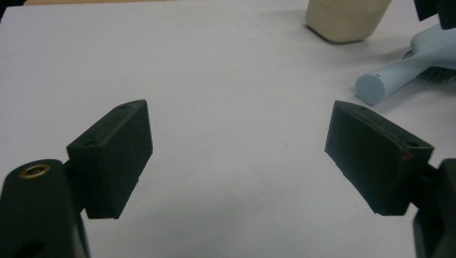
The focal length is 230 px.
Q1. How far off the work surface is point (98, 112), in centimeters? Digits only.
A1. 0.0

